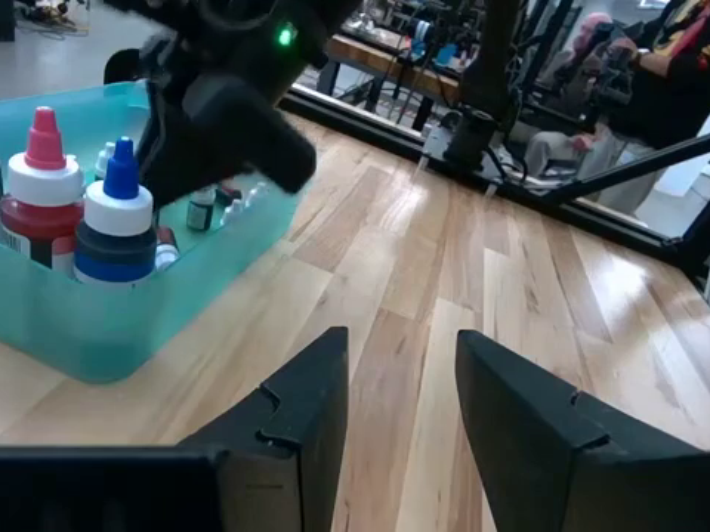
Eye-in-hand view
How far is the spot at pixel (130,387) from me, looking through this camera (centimetres)? A rough figure will do. -> 23cm.
Estimate depth: the spot at pixel (207,31). Answer in centimetres. A rough figure will do. -> 22cm.
Pick the farther one: the spot at pixel (354,138) or the spot at pixel (545,466). -> The spot at pixel (354,138).
